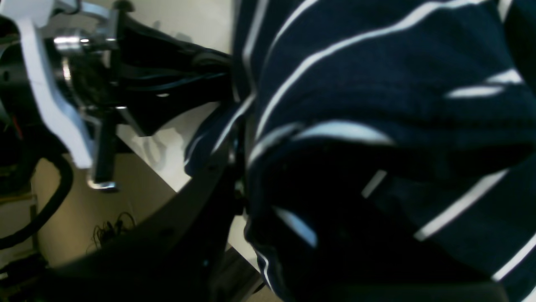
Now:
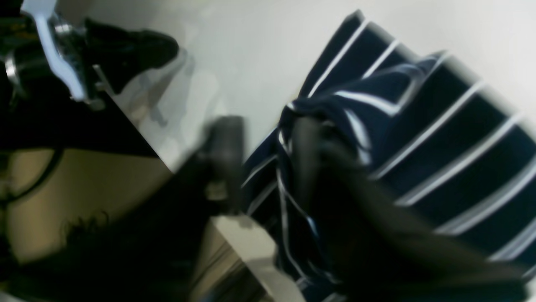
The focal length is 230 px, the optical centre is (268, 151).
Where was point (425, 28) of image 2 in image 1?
out of view
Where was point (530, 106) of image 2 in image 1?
out of view
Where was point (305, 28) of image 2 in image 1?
out of view
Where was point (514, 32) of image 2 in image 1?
out of view
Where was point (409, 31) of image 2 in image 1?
out of view
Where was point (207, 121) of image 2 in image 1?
hidden
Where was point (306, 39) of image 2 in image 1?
out of view
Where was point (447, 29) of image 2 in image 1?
out of view
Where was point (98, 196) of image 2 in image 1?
[118, 200]
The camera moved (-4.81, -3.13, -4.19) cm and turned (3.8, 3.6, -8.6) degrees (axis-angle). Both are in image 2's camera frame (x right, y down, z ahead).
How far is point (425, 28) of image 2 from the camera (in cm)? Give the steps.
Same point in image 1: out of view, so can't triangulate
Estimated depth ≈ 18.5 cm
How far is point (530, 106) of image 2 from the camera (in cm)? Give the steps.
Same point in image 1: out of view, so can't triangulate
Estimated depth ≈ 15.9 cm
